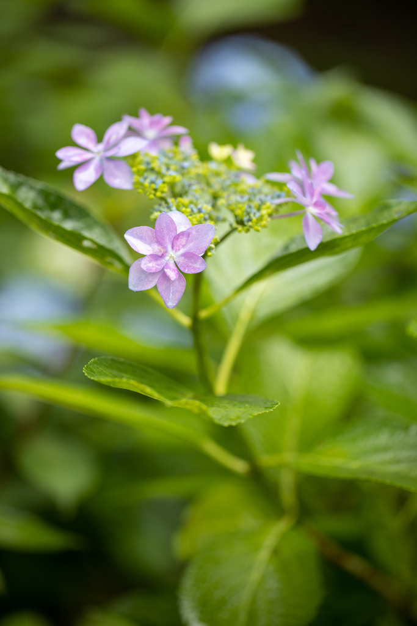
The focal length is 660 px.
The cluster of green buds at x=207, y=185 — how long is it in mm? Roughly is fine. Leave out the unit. 56
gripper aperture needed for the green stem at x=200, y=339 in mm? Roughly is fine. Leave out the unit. 4
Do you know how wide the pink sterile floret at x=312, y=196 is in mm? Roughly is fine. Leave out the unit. 32
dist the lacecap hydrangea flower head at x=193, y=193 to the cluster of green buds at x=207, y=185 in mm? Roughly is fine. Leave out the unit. 20
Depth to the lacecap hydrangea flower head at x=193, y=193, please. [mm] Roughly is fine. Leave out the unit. 233
